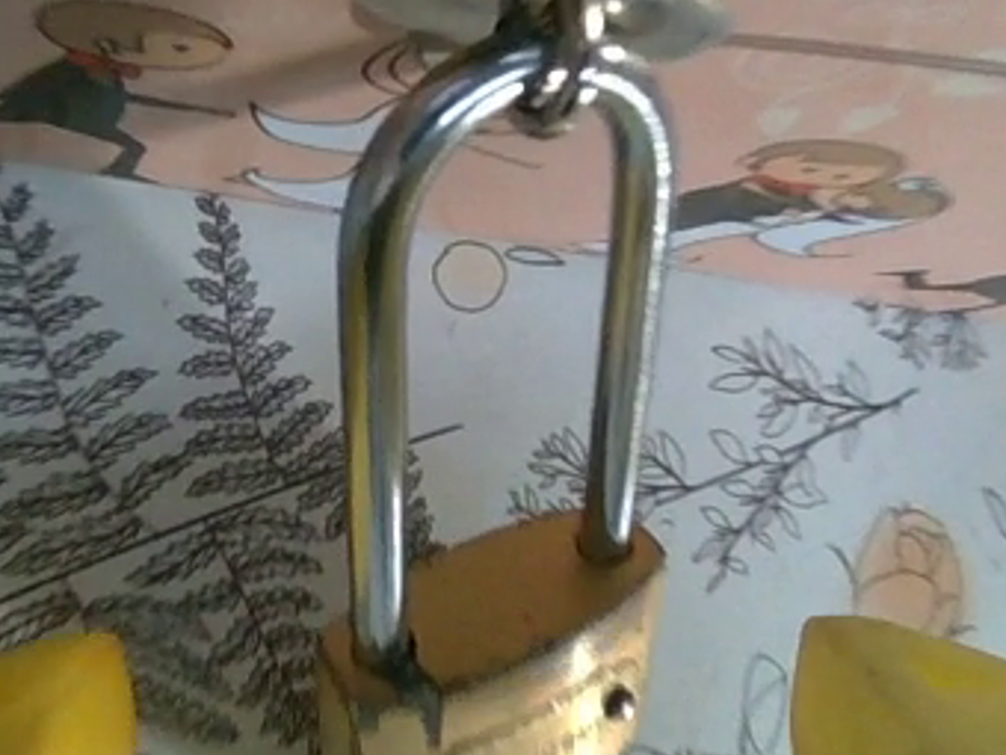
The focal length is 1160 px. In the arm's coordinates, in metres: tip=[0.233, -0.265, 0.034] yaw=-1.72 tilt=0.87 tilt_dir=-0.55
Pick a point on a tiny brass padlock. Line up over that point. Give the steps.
Tiny brass padlock: pixel (486, 717)
Spot straight below the gripper: (464, 684)
Error right in the picture ≈ -0.001 m
Error up in the picture ≈ -0.002 m
Picture right, in the arm's axes = (cos(yaw), sin(yaw)) = (cos(-1.72), sin(-1.72)) = (-0.149, -0.989)
Picture up, in the arm's axes = (-sin(yaw), cos(yaw)) = (0.989, -0.149)
Move = error right × picture right + error up × picture up = -0.001 × (-0.149, -0.989) + (-0.002) × (0.989, -0.149) = (-0.002, 0.001) m
New position = tip + move = (0.233, -0.265) + (-0.002, 0.001) = (0.231, -0.264) m
Length of the move = √((-0.002)² + 0.001²) = 0.002 m
Lined up before moving (within 0.02 m)? 0.002 < 0.02, so yes
